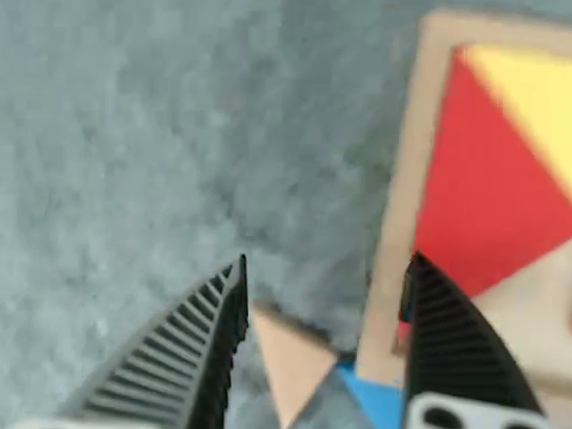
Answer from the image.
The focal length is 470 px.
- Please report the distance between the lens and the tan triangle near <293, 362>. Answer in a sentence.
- From the lens, the tan triangle near <293, 362> is about 0.159 m away.
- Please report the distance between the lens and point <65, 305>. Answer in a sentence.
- From the lens, point <65, 305> is about 0.176 m away.
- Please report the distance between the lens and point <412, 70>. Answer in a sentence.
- From the lens, point <412, 70> is about 0.156 m away.
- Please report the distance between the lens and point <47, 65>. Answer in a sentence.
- From the lens, point <47, 65> is about 0.172 m away.
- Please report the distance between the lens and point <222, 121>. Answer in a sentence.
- From the lens, point <222, 121> is about 0.165 m away.
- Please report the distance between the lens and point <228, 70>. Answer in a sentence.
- From the lens, point <228, 70> is about 0.164 m away.
